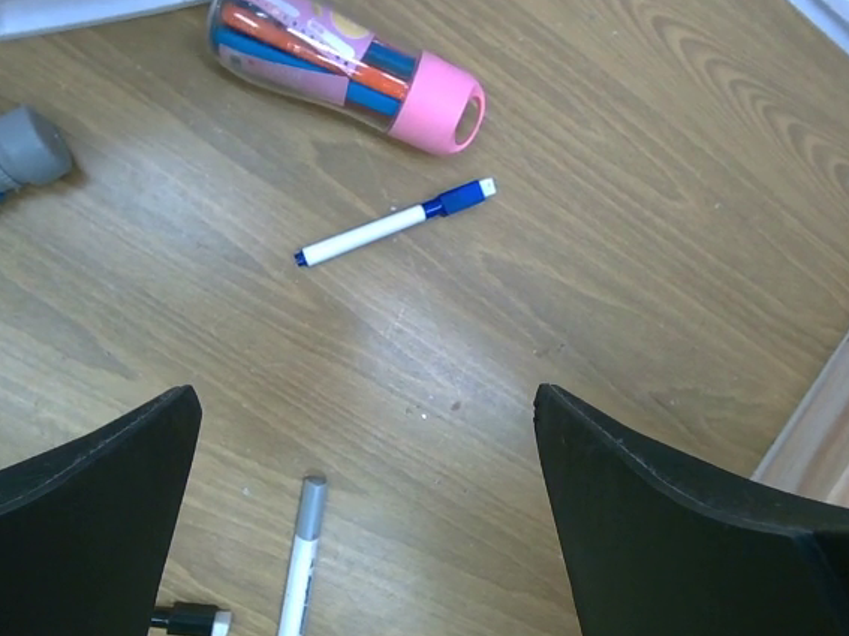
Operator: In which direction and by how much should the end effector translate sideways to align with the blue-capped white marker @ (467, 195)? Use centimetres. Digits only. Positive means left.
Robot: -4.9
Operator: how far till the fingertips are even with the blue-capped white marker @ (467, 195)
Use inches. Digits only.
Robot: 6.6
